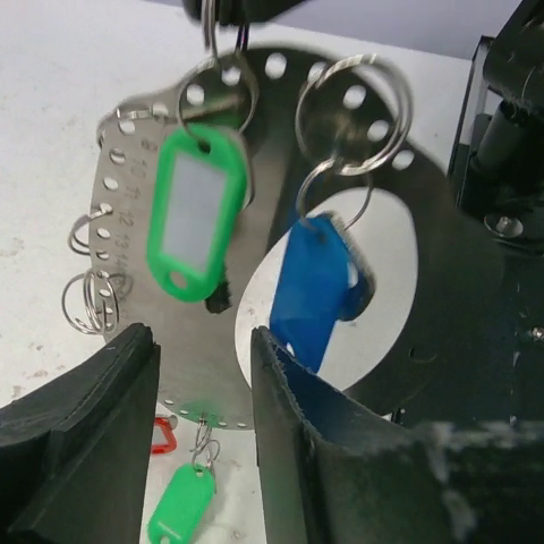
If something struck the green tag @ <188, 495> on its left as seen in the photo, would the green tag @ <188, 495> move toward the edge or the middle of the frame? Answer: the middle
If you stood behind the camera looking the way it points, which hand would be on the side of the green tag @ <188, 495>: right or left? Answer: left
